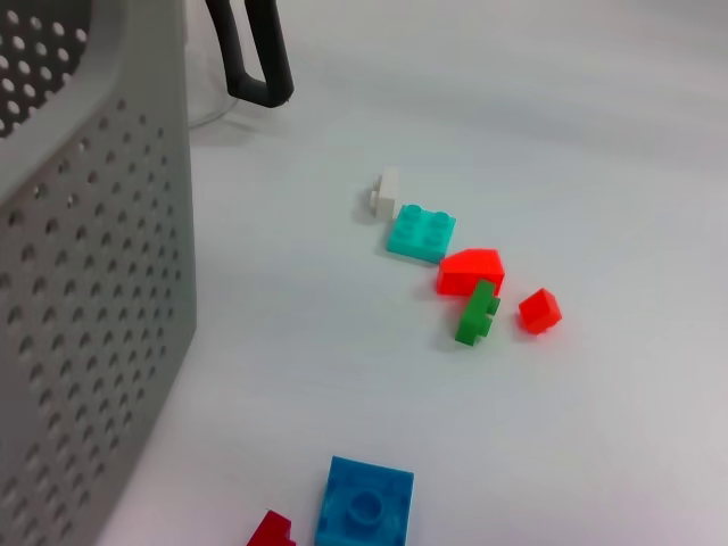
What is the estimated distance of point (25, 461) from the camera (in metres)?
0.175

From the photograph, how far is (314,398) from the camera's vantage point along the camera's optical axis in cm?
29.5

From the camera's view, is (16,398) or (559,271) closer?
(16,398)

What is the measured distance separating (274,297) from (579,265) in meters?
0.164

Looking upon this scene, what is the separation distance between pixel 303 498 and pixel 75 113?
0.547 feet

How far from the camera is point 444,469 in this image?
0.276m

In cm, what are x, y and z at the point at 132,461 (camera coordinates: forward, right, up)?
(25.3, -8.1, -6.7)

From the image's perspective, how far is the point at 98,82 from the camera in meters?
0.161

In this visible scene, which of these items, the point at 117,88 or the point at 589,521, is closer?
the point at 117,88

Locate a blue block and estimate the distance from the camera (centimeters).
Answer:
[364, 507], 25.1 centimeters

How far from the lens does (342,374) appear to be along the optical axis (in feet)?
1.001

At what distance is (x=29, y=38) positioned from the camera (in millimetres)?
268

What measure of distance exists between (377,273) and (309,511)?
0.133 m

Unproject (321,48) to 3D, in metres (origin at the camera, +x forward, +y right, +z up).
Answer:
(0.525, -0.027, 0.173)

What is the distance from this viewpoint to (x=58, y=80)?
0.276m

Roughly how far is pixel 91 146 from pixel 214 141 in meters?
0.255

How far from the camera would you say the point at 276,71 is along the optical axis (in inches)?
15.81

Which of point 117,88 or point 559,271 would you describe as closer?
point 117,88
